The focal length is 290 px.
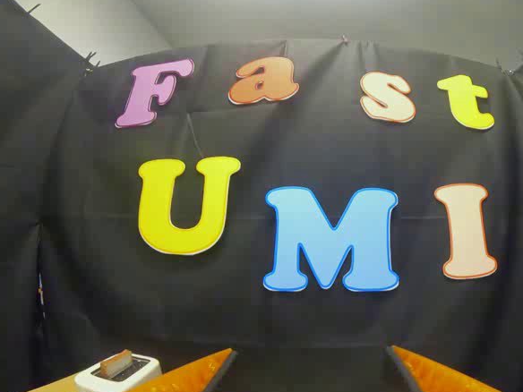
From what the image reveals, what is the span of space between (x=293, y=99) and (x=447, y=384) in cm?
87.6

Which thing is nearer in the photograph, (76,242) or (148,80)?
(76,242)

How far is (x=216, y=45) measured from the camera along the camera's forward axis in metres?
0.965

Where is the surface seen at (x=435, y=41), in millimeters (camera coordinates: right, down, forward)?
(851, -1017, 1166)

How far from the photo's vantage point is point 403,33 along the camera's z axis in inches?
48.47

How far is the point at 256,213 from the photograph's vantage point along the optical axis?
0.756 m

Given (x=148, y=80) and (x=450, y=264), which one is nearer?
(x=450, y=264)

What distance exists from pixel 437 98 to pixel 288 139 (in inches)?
20.27

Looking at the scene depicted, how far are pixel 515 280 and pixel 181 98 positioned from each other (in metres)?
1.199

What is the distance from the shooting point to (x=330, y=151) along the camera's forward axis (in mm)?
773

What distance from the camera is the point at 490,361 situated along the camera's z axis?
0.502 metres

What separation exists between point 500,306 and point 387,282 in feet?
1.179

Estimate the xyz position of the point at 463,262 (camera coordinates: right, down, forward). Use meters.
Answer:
(0.523, 0.187, 0.616)

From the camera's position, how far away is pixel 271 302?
0.685 m

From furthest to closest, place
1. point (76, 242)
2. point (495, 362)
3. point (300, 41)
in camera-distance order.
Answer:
point (300, 41), point (76, 242), point (495, 362)

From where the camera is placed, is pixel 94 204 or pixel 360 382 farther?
pixel 94 204

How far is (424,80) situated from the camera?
0.808m

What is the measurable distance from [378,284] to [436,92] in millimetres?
732

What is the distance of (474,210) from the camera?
25.54 inches

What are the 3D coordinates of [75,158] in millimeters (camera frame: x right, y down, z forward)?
(-690, -183, 910)

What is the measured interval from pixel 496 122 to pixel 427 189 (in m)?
0.429

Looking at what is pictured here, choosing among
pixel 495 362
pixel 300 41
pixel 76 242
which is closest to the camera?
pixel 495 362

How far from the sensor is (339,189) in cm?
73.8
